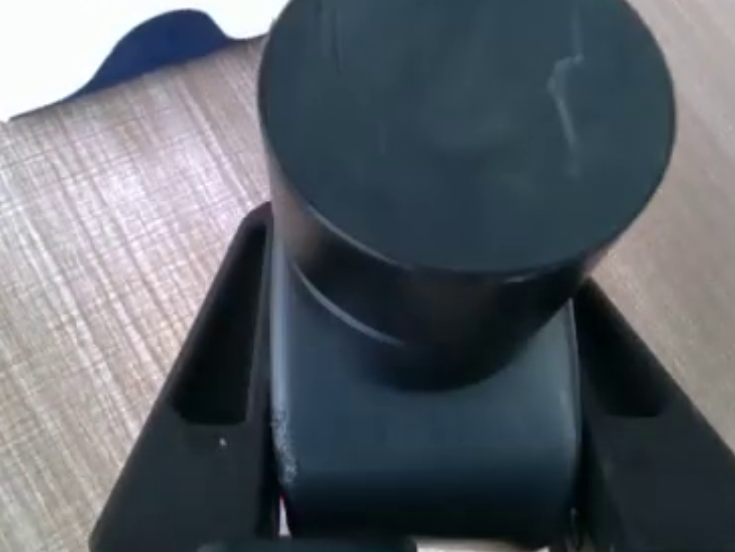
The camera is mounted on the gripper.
Q: Is the point at column 29, row 395 less than 10 centimeters out from the lens? Answer in JSON.
A: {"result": false}
Q: Measure how far the point at column 29, row 395 and the point at column 613, row 536 are from each other. (Unit: cm) Answer in JSON.
A: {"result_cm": 16.8}
Q: What's the camera depth reading for the point at column 649, row 542? (Unit: cm) Answer in JSON.
A: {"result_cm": 7.5}
Q: which is deeper the point at column 699, row 323 or the point at column 282, row 460
Answer in JSON.
A: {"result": "point at column 699, row 323"}
Q: distance camera the point at column 613, row 536
(Unit: cm) Answer in JSON.
A: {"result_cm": 7.9}
Q: Checking: how far is the point at column 214, row 61 from my camera right now? (Unit: cm) Answer in JSON.
A: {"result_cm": 24.0}
Q: Checking: how far is the point at column 659, row 389 from my camera right now? (Unit: cm) Answer in JSON.
A: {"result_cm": 9.2}
